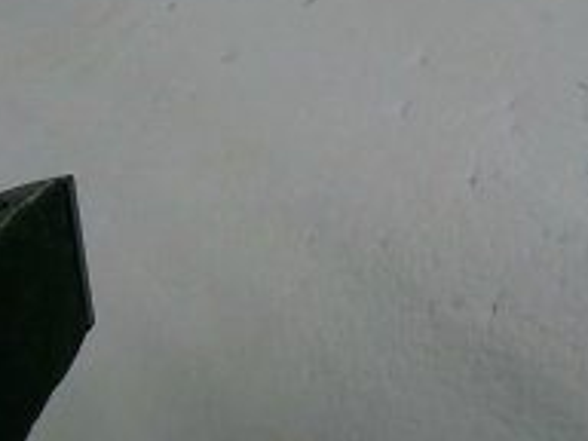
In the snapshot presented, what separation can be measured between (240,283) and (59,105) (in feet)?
0.266

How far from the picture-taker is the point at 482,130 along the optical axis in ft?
0.552

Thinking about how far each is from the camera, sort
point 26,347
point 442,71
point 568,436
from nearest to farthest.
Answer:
point 26,347, point 568,436, point 442,71

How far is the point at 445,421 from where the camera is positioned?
0.438 ft

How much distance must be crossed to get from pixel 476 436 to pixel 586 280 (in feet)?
0.140

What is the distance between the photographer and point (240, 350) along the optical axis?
147 millimetres

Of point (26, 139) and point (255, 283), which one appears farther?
point (26, 139)

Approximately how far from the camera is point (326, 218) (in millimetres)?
161

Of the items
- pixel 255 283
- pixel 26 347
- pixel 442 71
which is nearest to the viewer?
pixel 26 347

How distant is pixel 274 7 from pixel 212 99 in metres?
0.040

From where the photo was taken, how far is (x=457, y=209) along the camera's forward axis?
157 mm

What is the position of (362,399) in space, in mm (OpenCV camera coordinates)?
(14, 36, 138)

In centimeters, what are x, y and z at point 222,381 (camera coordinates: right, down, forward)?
(-1.5, 3.4, 14.4)

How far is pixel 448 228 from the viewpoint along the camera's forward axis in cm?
15.5

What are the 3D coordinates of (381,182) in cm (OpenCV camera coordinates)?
(2.2, -1.0, 16.4)

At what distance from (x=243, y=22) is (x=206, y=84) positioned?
1.01 inches

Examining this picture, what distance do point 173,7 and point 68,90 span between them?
4.2cm

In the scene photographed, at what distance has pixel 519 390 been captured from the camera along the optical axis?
134mm

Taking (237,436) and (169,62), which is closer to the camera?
(237,436)

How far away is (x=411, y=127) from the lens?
17.2 cm

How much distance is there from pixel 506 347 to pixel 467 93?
0.231 feet

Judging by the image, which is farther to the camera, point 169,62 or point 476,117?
point 169,62

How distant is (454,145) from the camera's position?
0.167 metres
